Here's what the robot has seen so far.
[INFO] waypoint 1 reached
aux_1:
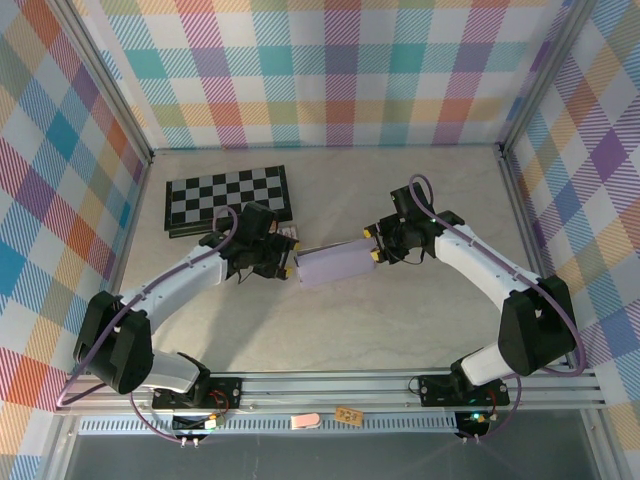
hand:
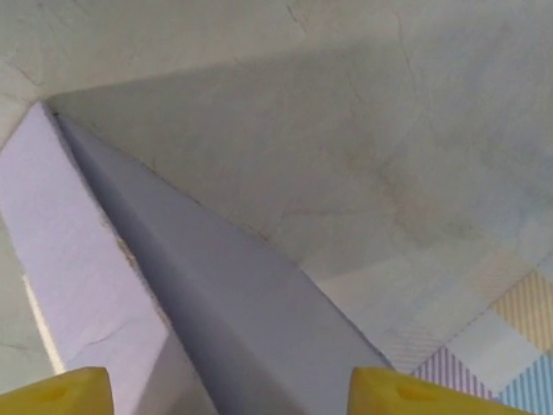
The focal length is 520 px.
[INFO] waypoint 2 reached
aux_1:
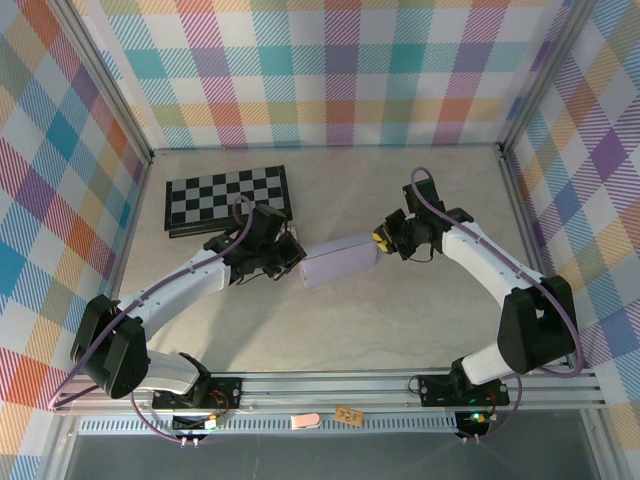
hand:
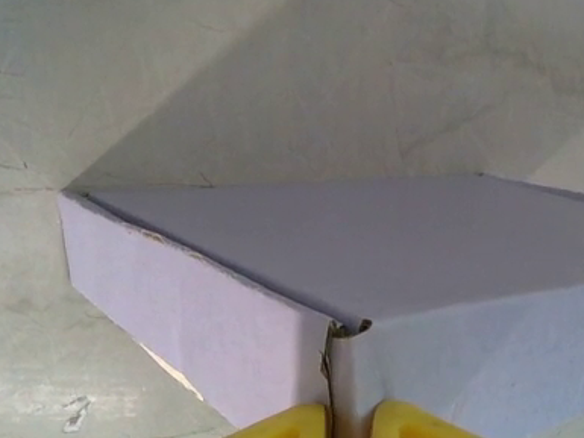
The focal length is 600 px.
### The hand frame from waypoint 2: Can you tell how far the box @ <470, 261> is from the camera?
0.129 metres.

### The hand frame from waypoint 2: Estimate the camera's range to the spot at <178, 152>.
0.201 metres.

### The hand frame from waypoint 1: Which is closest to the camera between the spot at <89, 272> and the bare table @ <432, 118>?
The spot at <89, 272>.

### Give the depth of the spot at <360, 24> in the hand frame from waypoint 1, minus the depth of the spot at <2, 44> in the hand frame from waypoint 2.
0.058 metres.

